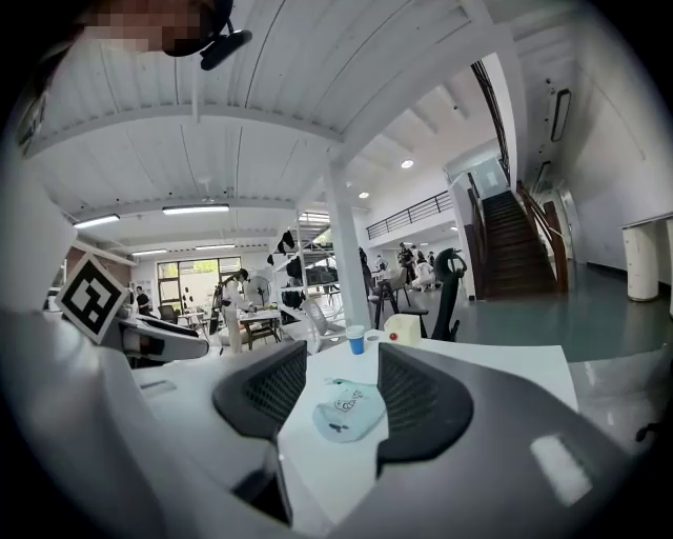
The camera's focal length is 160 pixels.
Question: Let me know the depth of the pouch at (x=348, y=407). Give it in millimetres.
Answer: 254 millimetres

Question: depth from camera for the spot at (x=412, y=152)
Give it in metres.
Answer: 4.037 metres

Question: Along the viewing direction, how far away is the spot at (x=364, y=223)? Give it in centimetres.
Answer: 618.4 centimetres

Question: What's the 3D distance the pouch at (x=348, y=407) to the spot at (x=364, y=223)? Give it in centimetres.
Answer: 632.7 centimetres

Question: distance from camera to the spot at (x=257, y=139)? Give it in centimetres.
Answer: 149.4 centimetres

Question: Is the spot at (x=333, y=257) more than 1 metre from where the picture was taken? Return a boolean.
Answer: true

